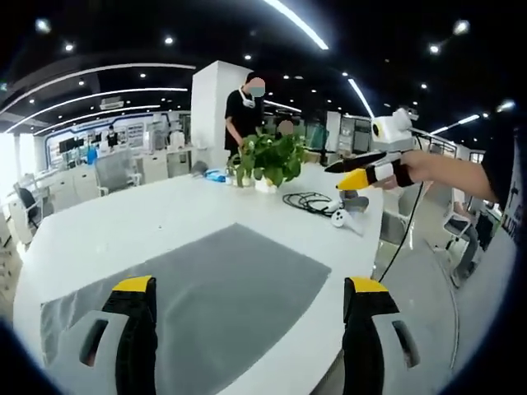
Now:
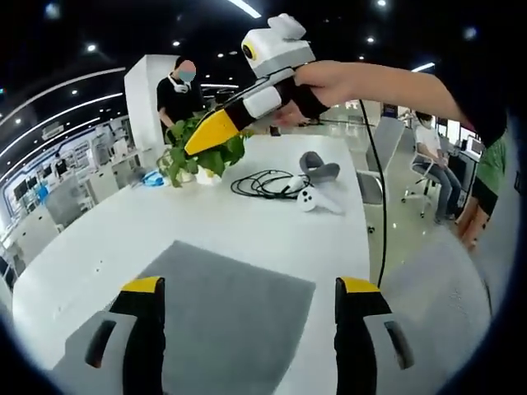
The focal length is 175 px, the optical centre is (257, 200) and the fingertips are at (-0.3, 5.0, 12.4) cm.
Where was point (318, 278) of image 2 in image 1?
[334, 267]
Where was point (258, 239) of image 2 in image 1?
[298, 235]
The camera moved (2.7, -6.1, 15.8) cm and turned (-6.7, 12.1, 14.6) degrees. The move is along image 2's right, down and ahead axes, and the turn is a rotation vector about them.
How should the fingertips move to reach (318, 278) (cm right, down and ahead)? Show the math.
Match in image 1: (334, 267)
Lens distortion: noticeable, but triangulation still works here
Without the rotation = (334, 267) rotated by (6.7, -12.1, -14.6) degrees = (302, 226)
Parallax in y = 226 − 278 = -52 px
Pixels from centre = 226 − 200 = 26 px
Depth = (focal length × move down − pixels from centre × move ahead) ÷ parallax = (175 × (-6.1) − 26 × 15.8) ÷ (-52) = (-1067.5 − 410.8) ÷ (-52) = -1478.3 ÷ (-52) = 28.4 cm
Right of the camera ≈ 11.3 cm
Down from the camera ≈ 14.3 cm
From the fingertips = (right, down, depth) − fingertips = (11.3, 14.3, 28.4) − (-0.3, 5.0, 12.4) = (11.6, 9.3, 16.0) cm
Between the fingers? no
